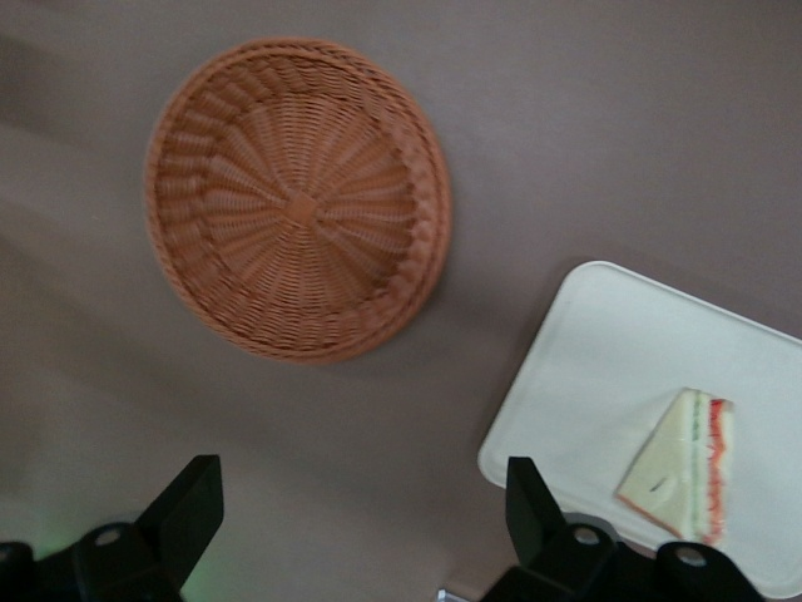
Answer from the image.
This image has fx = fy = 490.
[request] lateral/vertical alignment correction for the basket located at column 300, row 198
In inches, please. Round it.
[reply] left by 4 inches and up by 4 inches
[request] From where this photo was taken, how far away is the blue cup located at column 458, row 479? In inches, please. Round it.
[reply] I can't see the blue cup here.
[request] Locate the tray and estimate the distance from the camera (inches).
[reply] column 600, row 364, 19 inches
[request] Give the pixel coordinates of the sandwich.
[reply] column 681, row 463
